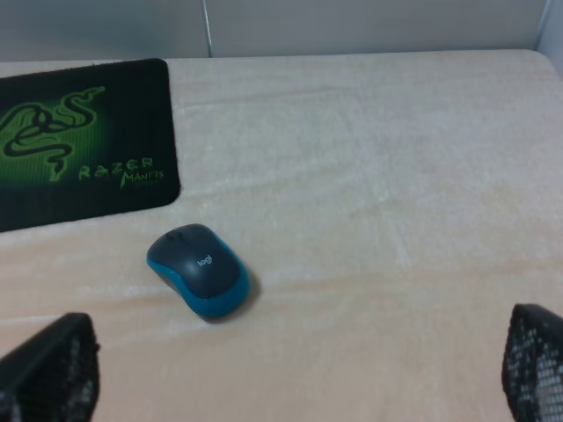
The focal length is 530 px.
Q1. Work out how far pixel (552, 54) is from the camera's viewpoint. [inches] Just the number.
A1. 24.8

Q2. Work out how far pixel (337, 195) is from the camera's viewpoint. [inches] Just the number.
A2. 19.3

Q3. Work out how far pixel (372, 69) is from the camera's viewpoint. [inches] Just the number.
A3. 24.9

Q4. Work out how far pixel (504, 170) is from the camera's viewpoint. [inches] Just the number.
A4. 19.9

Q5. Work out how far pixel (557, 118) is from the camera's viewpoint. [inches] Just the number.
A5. 22.0

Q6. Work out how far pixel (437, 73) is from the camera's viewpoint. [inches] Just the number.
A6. 24.4

